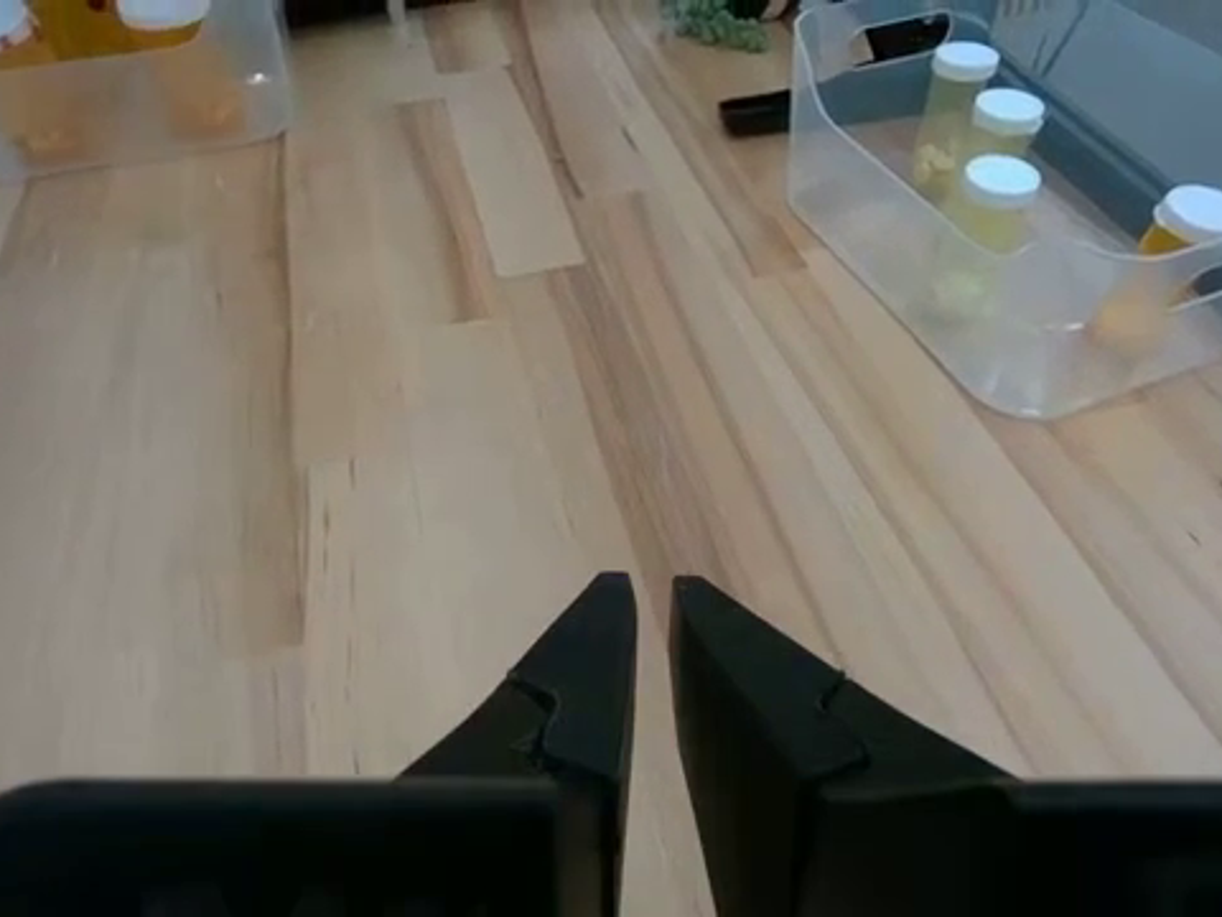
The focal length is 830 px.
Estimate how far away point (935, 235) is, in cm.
30.9
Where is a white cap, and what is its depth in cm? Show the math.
Location: (963, 59)
Edges: (933, 61), (999, 61)
Size in the image = 999 − 933 = 66 px
True size ≈ 2.8 cm
Distance = focal length × true size / size in the image = 830 × 2.8 / 66 = 35.2 cm
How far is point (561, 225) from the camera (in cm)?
40.1
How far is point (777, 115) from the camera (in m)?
0.447
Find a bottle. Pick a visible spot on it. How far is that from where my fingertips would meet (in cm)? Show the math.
Where the fingertips would meet: pixel (665, 605), depth ≈ 10.9 cm
Bottle: pixel (194, 75), depth ≈ 42.5 cm
Ahead = object depth − fingertip depth = 42.5 − 10.9 = 31.6 cm
Right of the fingertips ≈ -21.3 cm
Down from the fingertips ≈ -22.1 cm
Straight-line distance = √(ahead² + right² + down²) = √(31.6² + (-21.3)² + (-22.1)²) = 44.1 cm
